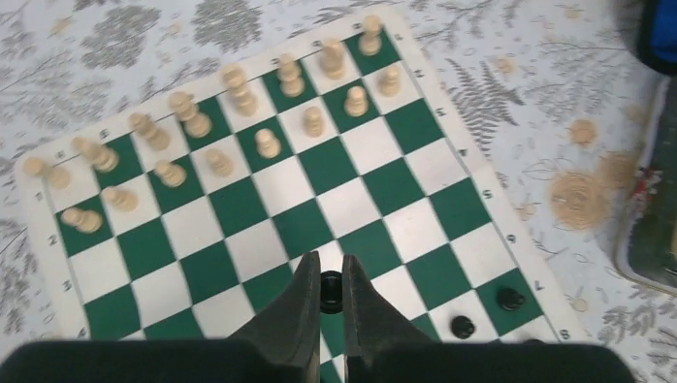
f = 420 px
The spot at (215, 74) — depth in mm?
343
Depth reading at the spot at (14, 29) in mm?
360
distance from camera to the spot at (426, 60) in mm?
343
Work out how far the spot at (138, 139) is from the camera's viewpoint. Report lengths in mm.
329
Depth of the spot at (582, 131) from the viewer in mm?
325
